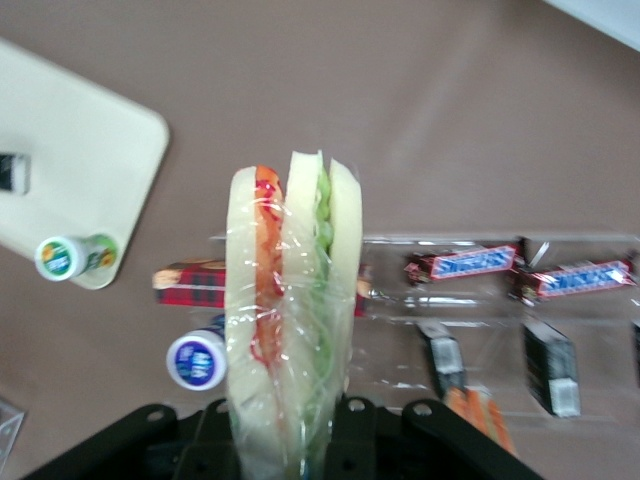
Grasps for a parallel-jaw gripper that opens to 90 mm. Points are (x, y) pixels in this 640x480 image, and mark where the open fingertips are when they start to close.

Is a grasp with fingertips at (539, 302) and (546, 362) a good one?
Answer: No

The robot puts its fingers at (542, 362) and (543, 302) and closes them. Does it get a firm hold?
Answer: No

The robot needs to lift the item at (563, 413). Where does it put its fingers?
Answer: [[531, 405], [566, 326]]

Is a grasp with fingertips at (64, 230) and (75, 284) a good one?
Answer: Yes

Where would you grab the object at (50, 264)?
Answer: [[69, 285], [77, 225]]

